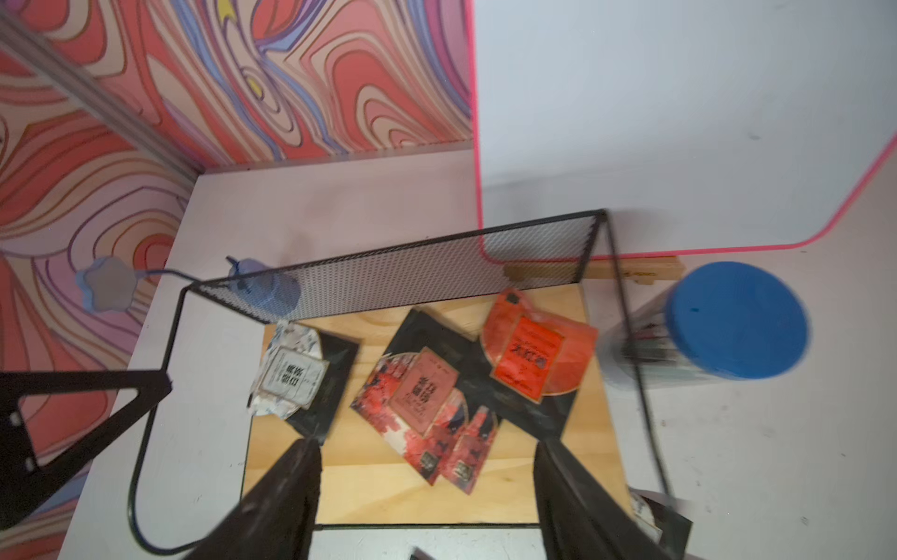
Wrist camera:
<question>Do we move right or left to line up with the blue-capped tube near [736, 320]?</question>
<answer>Hmm, right.</answer>
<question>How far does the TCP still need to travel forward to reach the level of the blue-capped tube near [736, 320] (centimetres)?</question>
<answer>About 9.7 centimetres along the axis.</answer>
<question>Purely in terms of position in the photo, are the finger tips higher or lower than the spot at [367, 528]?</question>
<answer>The finger tips are higher in the photo.</answer>
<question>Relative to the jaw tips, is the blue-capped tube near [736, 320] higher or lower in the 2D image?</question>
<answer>In the 2D image, the blue-capped tube near [736, 320] appears higher than the jaw tips.</answer>
